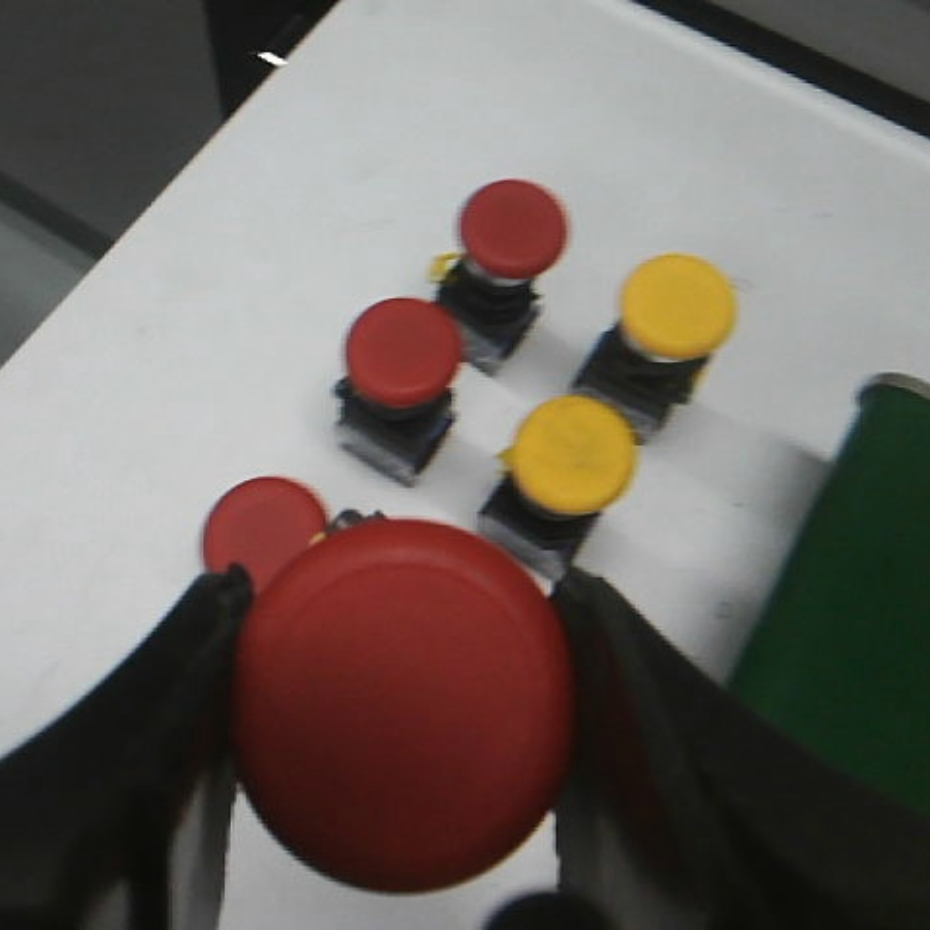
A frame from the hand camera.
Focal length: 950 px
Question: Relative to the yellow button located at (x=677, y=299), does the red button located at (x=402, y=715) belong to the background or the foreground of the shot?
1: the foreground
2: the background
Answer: 1

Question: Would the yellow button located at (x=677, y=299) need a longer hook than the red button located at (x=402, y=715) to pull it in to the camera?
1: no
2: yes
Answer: 2

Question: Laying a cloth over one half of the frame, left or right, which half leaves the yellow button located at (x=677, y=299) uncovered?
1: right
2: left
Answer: 2

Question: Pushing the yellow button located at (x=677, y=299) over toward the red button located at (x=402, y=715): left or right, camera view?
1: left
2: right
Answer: 1

